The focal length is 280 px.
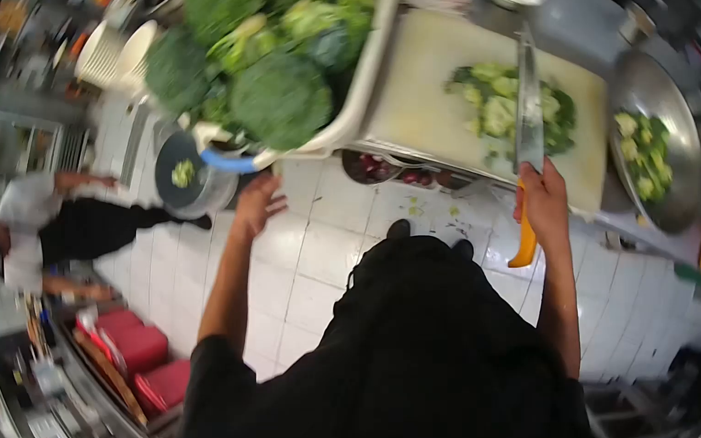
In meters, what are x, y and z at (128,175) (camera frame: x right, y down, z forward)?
(-1.841, -0.358, 1.777)

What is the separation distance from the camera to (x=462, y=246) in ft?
4.001

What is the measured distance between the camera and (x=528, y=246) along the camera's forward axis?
347 mm

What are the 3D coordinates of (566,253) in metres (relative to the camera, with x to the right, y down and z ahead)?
(0.280, 0.045, 0.286)

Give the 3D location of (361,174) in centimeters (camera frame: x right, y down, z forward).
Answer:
(4.1, -16.4, 102.3)

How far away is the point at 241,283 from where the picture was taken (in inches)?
17.02

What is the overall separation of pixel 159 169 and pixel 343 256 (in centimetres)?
96.7

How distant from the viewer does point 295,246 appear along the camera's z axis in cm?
144.8

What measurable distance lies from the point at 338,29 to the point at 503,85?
29.2cm

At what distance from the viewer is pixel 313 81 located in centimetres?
29.5

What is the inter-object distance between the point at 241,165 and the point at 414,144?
0.300 metres

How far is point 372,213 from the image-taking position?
1369 mm

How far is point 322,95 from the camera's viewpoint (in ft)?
1.001

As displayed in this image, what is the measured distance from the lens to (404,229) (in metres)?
1.333

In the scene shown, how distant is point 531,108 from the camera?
30.8 cm
